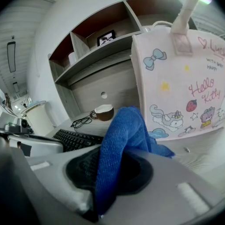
Query: Does the point at (98, 139) lie farther from the camera than the blue cloth @ (121, 144)?
Result: yes
Query: What is the distance between the camera and the point at (126, 59)?
Result: around 29.2 centimetres
Query: Say the depth of the point at (121, 140).
Result: around 7.5 centimetres
Query: What's the depth of the point at (60, 88) in this frame?
Result: around 44.0 centimetres
Query: How far off is the blue cloth @ (121, 144) from the point at (60, 88)?
Result: around 61.4 centimetres
